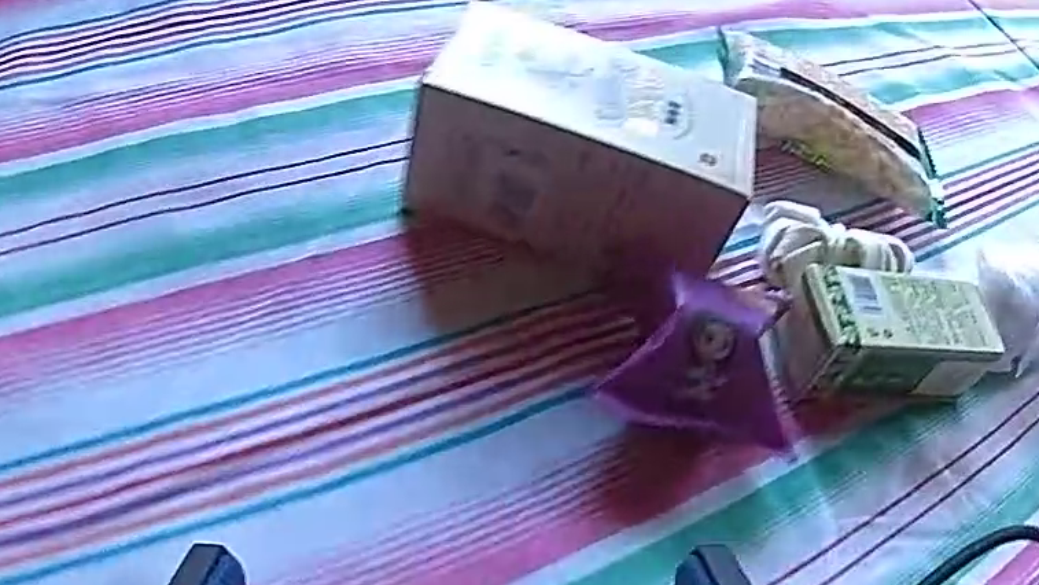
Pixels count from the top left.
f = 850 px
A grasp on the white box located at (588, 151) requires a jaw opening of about 2.7 inches.
